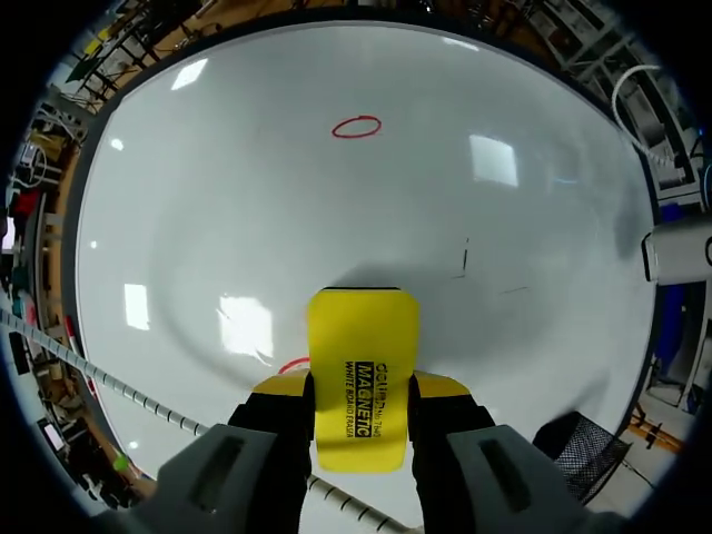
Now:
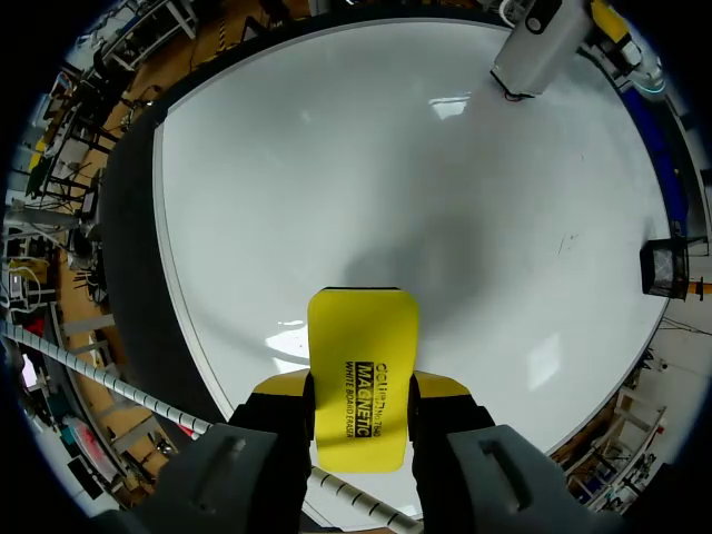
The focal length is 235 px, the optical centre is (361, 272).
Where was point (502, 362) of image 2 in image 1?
[193, 419]
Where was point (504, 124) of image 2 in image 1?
[285, 175]
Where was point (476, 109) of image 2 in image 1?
[257, 152]
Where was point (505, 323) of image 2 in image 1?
[193, 392]
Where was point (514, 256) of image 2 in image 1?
[207, 343]
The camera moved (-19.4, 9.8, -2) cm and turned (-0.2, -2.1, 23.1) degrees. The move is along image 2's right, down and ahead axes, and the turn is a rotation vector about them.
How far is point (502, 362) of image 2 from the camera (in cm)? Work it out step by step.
Same point in image 1: (193, 419)
Lens distortion: too large to triangulate
Estimated depth ≈ 15.7 cm
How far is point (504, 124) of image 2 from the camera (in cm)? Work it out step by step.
Same point in image 1: (285, 175)
Lens distortion: too large to triangulate
Estimated depth ≈ 15.4 cm
